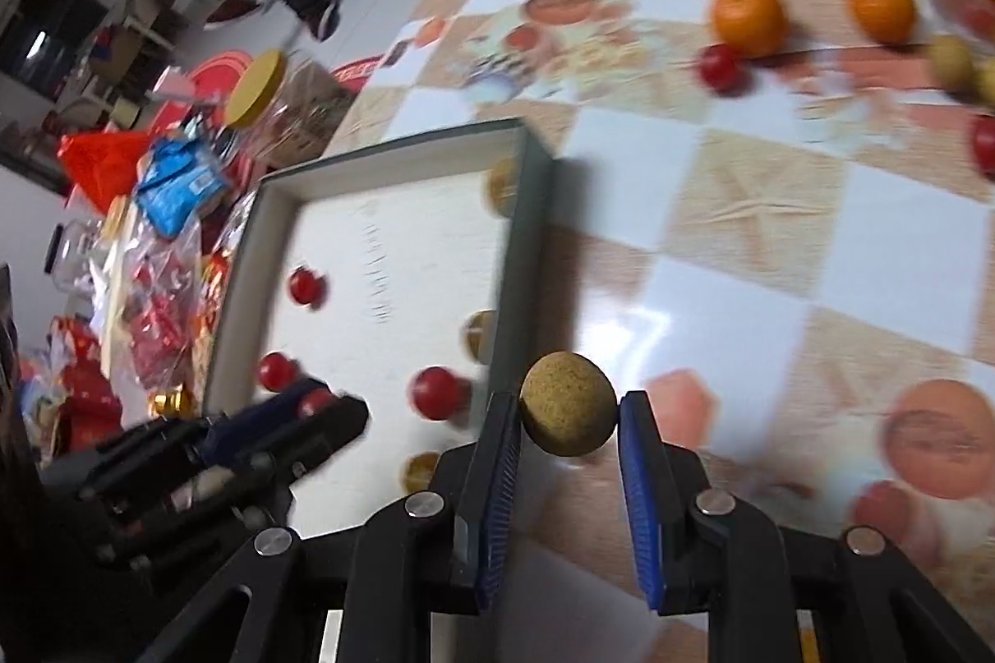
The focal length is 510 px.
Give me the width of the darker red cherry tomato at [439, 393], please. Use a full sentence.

Edge to edge, the darker red cherry tomato at [439, 393] spans 0.9 inches.

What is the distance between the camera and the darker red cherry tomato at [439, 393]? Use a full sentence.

From the lens, the darker red cherry tomato at [439, 393] is about 7.8 inches away.

